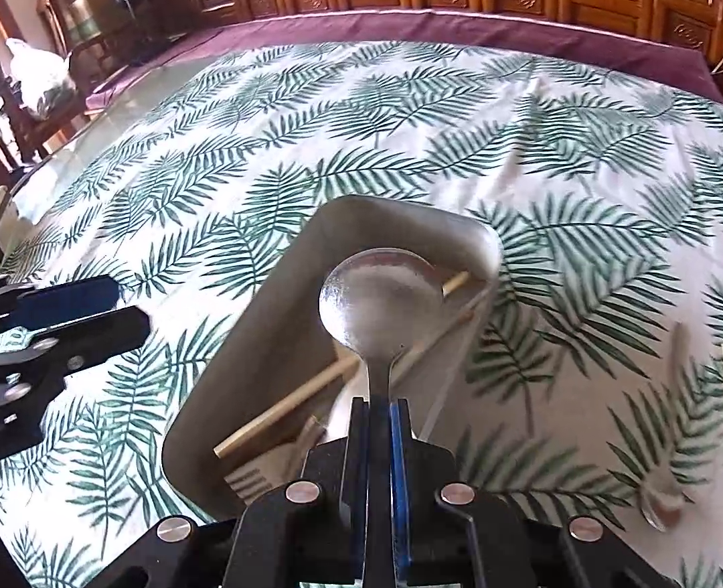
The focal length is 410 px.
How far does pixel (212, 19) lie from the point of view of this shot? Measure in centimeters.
About 137.5cm.
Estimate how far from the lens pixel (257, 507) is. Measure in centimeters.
It's 7.3cm away.
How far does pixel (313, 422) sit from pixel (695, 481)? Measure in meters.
Approximately 0.236m.
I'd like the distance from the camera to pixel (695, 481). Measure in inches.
It's about 6.4in away.
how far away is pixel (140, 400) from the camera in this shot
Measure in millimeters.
Somewhere near 269mm.
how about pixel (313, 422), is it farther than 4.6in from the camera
yep
